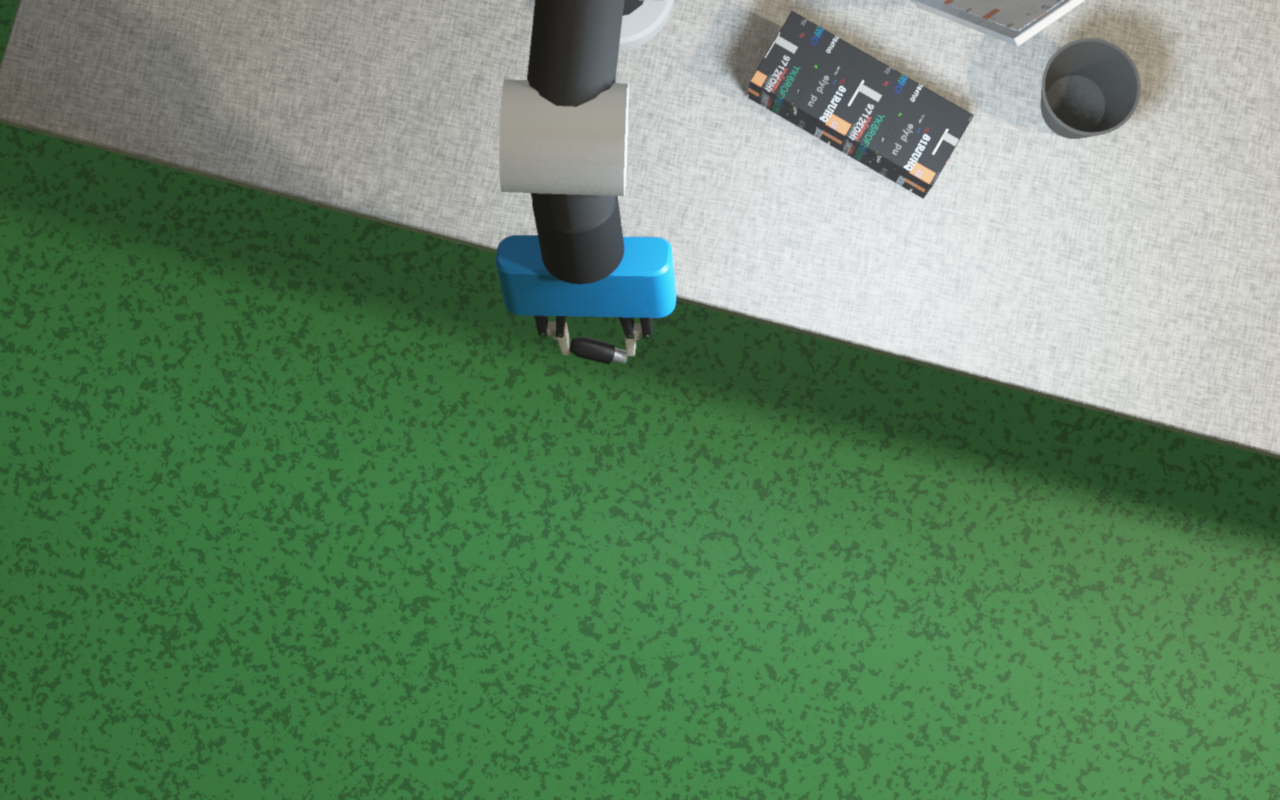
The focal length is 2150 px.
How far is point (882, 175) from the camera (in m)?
1.981
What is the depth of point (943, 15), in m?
1.929
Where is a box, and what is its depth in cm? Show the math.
Location: (858, 105)
Endpoints: (767, 52), (949, 157)
Size in pixels = sqrt((949 - 767)^2 + (157 - 52)^2) = 210 px
Physical size: about 18.8 cm
Distance from the camera = focal length * physical size / size in pixels = 2150 * 18.8 / 210 = 192.5 cm
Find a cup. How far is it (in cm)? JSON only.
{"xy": [1089, 89], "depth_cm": 198.5}
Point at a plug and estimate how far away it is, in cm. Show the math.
Location: (597, 350)
Endpoints: (571, 344), (626, 358)
Size in pixels = sqrt((626 - 571)^2 + (358 - 344)^2) = 57 px
Physical size: about 5.0 cm
Distance from the camera = focal length * physical size / size in pixels = 2150 * 5.0 / 57 = 188.6 cm
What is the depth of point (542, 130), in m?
1.580
